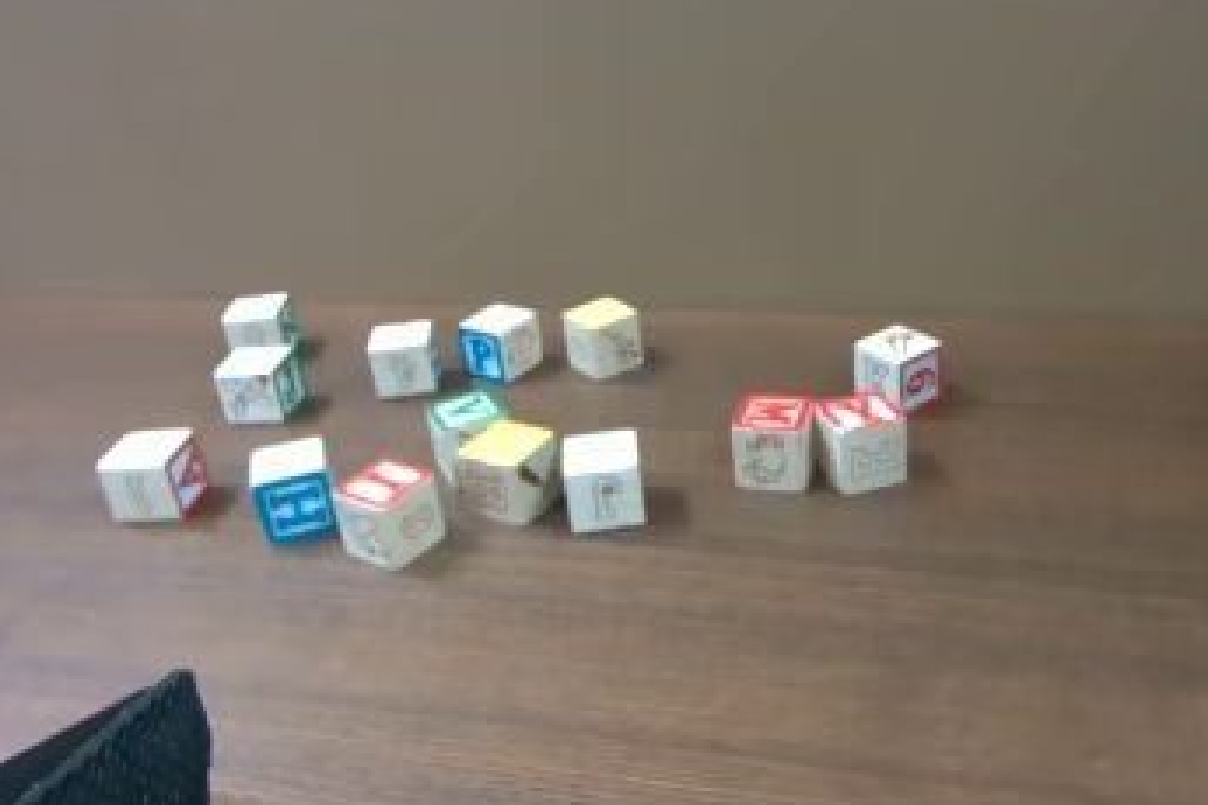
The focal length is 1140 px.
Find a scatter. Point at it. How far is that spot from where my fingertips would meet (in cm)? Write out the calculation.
Where the fingertips would meet: pixel (753, 747), depth ≈ 9.5 cm
Scatter: pixel (505, 470), depth ≈ 45.8 cm
Forward = object depth - fingertip depth = 45.8 - 9.5 = 36.3 cm
Right of the fingertips ≈ -10.0 cm
Down from the fingertips ≈ 2.2 cm
Distance = √(forward² + right² + down²) = √(36.3² + (-10.0)² + 2.2²) = 37.7 cm
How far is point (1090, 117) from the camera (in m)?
0.57
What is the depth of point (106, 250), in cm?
73.8
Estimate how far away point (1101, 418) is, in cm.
51.3
